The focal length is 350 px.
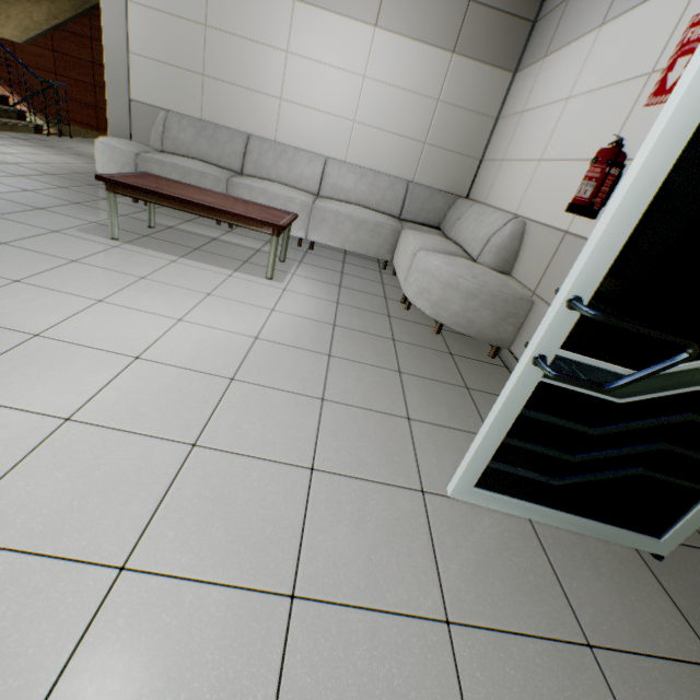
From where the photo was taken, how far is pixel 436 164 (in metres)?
4.91

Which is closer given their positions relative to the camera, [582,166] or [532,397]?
[532,397]

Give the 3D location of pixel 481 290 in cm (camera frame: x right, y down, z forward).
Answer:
(106, -48, 282)

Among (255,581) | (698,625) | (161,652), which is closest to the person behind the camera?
(161,652)

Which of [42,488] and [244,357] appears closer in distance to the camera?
[42,488]

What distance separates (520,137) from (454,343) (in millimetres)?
2591

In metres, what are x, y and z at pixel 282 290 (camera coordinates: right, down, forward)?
(-0.61, -0.54, 3.18)

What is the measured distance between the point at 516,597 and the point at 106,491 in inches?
58.1

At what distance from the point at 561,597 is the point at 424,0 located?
575cm

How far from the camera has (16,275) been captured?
2246mm

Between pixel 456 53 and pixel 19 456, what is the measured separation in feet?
18.6

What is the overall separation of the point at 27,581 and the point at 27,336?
1328mm

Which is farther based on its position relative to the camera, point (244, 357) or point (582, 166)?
point (582, 166)

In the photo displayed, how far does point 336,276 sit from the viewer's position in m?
3.97

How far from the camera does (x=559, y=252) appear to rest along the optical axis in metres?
2.70

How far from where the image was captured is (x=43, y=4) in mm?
7938

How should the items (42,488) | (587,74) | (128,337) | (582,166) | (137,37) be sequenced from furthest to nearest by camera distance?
(137,37), (587,74), (582,166), (128,337), (42,488)

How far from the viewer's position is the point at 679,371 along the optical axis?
3.86ft

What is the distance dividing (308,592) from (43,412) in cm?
125

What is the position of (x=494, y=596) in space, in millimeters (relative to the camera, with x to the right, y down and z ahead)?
(507, 862, 1224)

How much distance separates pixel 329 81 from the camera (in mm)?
4492

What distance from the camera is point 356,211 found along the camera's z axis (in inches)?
177

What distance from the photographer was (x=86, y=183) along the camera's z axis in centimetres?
471
